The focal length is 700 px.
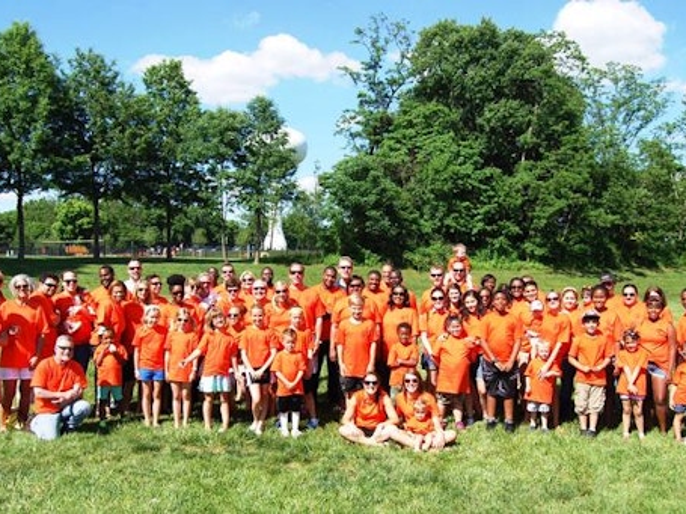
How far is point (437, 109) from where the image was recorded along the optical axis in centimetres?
3979

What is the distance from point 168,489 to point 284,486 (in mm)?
1023

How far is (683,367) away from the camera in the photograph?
26.0 feet

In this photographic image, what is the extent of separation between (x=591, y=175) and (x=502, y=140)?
228 inches

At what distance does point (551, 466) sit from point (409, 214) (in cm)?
3140

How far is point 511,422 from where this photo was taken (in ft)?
27.4

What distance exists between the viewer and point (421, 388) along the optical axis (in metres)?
8.32

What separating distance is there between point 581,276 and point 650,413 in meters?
32.4

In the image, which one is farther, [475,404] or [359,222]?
[359,222]

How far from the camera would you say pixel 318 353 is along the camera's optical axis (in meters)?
9.68

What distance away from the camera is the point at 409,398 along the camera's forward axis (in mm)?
7993

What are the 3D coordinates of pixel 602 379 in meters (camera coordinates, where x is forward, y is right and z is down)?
(8.13, 3.05, 1.44)

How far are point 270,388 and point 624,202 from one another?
38.4 meters

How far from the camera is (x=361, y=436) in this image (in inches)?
311

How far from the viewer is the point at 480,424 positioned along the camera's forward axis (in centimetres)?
866

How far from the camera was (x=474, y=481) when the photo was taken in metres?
6.62

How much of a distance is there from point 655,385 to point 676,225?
4312 cm

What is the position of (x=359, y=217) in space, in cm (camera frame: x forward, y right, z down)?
(3873, 93, -216)

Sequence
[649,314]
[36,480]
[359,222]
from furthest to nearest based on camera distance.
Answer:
[359,222]
[649,314]
[36,480]

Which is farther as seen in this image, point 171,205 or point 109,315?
point 171,205

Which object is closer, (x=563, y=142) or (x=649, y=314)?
(x=649, y=314)

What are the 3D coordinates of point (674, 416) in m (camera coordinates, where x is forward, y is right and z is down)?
(8.22, 3.97, 1.91)

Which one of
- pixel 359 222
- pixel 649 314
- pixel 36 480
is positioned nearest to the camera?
pixel 36 480
